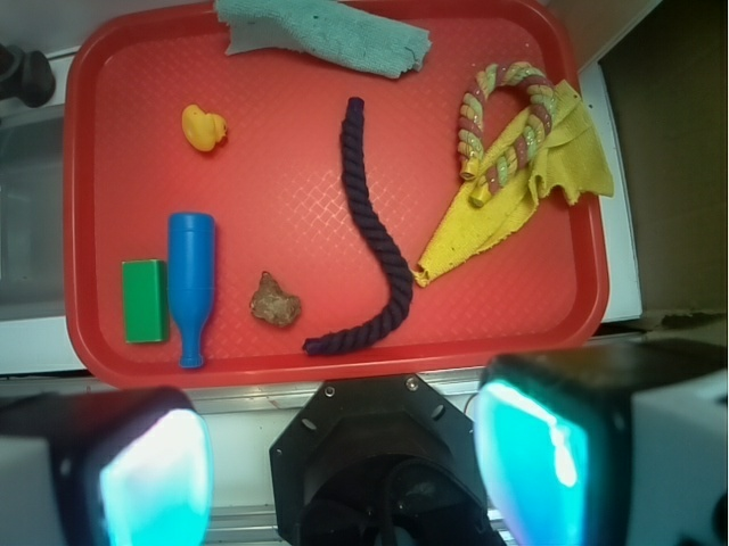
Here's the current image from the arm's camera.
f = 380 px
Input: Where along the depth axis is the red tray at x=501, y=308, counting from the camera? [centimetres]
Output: about 27.8 cm
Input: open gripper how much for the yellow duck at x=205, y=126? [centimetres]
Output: about 3.2 cm
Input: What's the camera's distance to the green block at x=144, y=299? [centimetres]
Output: about 26.9 cm
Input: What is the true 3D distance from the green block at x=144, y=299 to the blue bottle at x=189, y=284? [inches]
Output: about 1.7 in
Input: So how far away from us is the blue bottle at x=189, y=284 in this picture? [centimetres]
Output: about 25.5 cm
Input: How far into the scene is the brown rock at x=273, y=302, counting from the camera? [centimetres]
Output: about 25.3 cm
